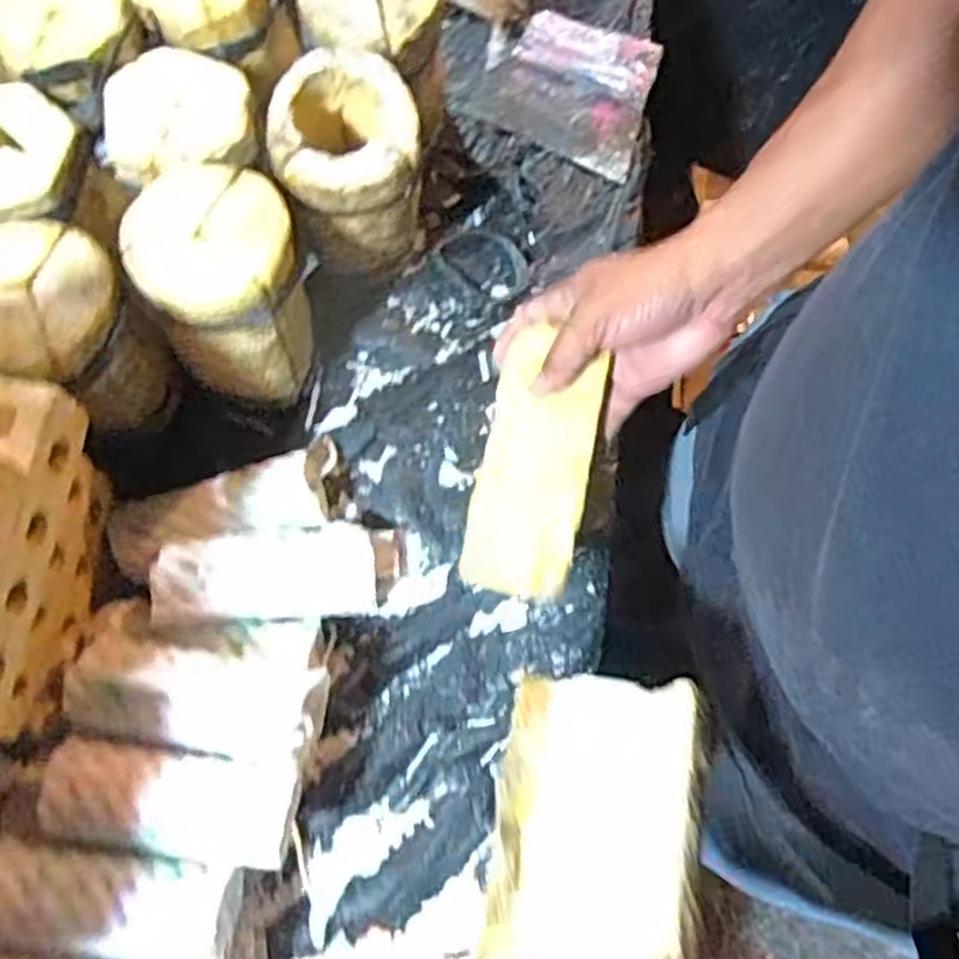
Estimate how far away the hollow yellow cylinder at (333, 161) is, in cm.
55.8
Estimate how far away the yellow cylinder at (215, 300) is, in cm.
53.9
